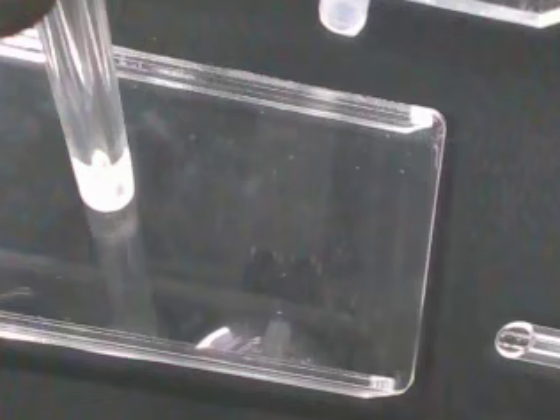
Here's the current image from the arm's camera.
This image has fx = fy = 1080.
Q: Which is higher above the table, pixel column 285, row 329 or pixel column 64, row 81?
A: pixel column 64, row 81
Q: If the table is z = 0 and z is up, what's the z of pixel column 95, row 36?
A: approx. 94 mm
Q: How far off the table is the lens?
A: approx. 310 mm
